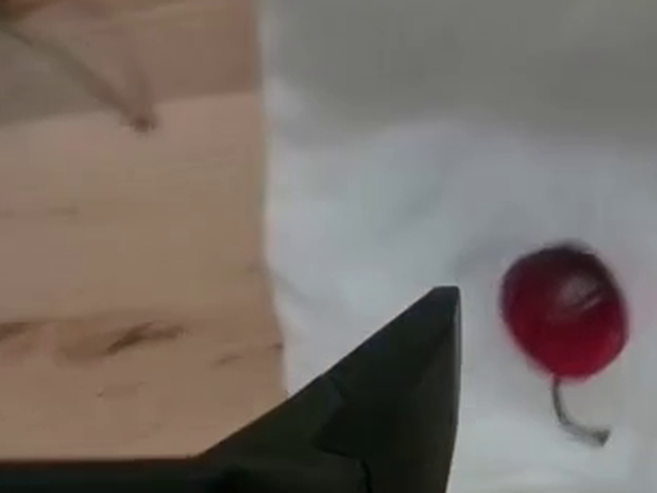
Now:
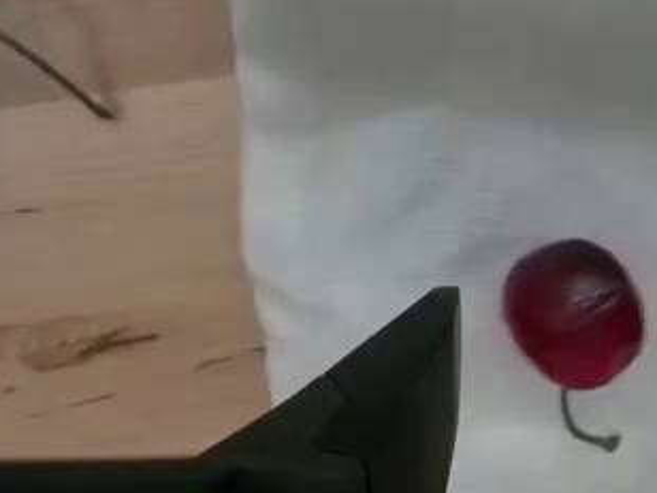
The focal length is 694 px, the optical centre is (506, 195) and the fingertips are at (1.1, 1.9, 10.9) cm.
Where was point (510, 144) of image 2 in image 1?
[508, 154]
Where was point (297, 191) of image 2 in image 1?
[315, 196]
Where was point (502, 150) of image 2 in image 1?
[500, 160]
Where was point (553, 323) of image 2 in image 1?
[545, 319]
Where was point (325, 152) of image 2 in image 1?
[341, 161]
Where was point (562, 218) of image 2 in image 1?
[554, 222]
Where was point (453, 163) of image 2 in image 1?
[456, 172]
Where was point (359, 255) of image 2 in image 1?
[369, 255]
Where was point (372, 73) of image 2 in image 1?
[384, 90]
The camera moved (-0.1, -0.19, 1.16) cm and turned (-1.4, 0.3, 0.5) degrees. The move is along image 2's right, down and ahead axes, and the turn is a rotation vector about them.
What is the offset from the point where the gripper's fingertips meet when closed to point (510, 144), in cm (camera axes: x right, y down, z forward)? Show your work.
Same point in image 1: (508, 154)
Lens distortion: small
With the camera's turn undone = (508, 154) rotated by (1.4, -0.3, -0.5) degrees = (504, 137)
Shift in y = 137 - 144 = -7 px, too small to triangulate
Depth by eye ≈ 10.9 cm
Right of the camera = (x - centre x) · depth / focal length = (510 - 506) · 10.9 / 694 = 0.1 cm
Down from the camera = (y - centre y) · depth / focal length = (144 - 195) · 10.9 / 694 = -0.8 cm
Offset = (right, down, depth) - fingertips = (0.1, -0.8, 10.9) - (1.1, 1.9, 10.9) = (-1.0, -2.7, 0.0) cm
Is that point where the fingertips would close? no
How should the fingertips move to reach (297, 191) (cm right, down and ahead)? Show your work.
Same point in image 1: (315, 196)
Lens distortion: small
With the camera's turn undone = (315, 196) rotated by (1.4, -0.3, -0.5) degrees = (311, 181)
Shift in x = 311 - 297 = 14 px
Pixels from centre = 311 - 506 = -195 px
Depth = (focal length · move right - pixels from centre · move ahead) / shift = (694 · (-0.1) - (-195) · 1.16) / 14 = (-69.4 - (-226.2)) / 14 = 156.8 / 14 = 11.2 cm
Right of the camera = (x - centre x) · depth / focal length = (297 - 506) · 11.2 / 694 = -3.4 cm
Down from the camera = (y - centre y) · depth / focal length = (191 - 195) · 11.2 / 694 = -0.1 cm
Offset = (right, down, depth) - fingertips = (-3.4, -0.1, 11.2) - (1.1, 1.9, 10.9) = (-4.5, -2.0, 0.3) cm
Is that point where the fingertips would close? maybe
